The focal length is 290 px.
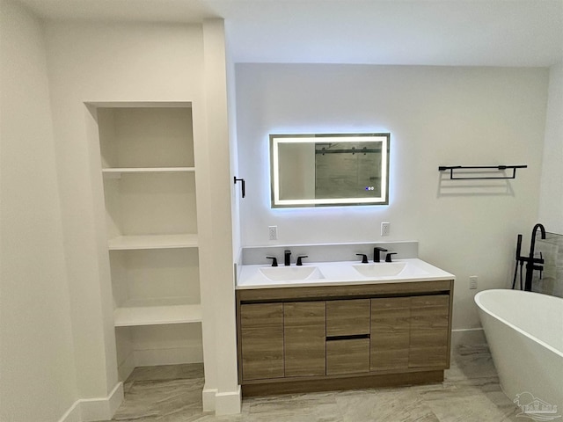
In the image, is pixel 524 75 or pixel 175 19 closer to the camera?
pixel 175 19

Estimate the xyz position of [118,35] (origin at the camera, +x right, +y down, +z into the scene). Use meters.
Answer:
(-1.01, -1.08, 1.80)

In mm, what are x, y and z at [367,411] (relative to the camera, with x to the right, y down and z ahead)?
(594, 1393, 2021)

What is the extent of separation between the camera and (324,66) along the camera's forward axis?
2.50 meters

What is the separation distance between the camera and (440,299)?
7.17 ft

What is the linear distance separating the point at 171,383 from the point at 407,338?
1880mm

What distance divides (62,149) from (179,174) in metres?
0.76

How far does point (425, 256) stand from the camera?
2725mm

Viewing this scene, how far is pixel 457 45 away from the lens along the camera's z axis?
2.15 m

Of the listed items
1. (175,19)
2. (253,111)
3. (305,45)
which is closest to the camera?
(175,19)

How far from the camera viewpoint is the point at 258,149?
2.52 metres

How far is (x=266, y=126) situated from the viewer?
98.8 inches

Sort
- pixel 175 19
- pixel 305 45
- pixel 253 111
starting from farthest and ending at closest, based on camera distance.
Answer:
1. pixel 253 111
2. pixel 305 45
3. pixel 175 19

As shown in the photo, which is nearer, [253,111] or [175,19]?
[175,19]

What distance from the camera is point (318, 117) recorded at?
2537 millimetres

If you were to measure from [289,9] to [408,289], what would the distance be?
2.01 metres

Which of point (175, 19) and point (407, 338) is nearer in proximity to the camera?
point (175, 19)

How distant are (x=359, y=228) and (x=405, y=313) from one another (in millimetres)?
807

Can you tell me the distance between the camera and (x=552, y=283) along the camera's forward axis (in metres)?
2.62

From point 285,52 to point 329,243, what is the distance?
1612 millimetres

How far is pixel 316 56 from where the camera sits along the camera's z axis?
2.33 m

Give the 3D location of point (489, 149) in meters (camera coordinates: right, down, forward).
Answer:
(1.90, -0.57, 2.66)

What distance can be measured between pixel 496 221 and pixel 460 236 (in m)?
0.37
